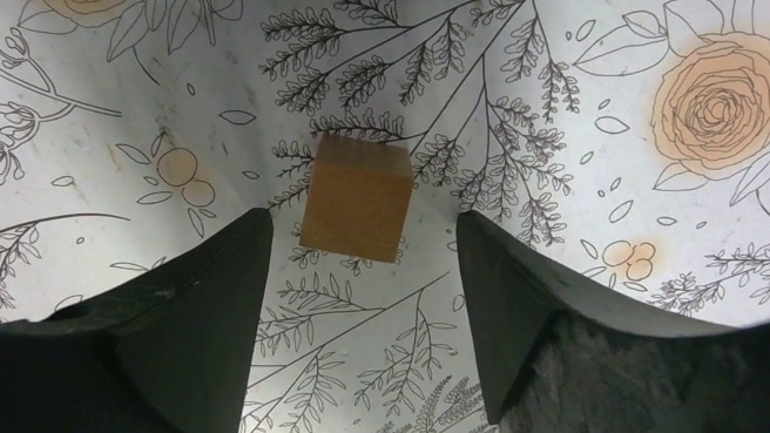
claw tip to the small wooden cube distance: 27mm
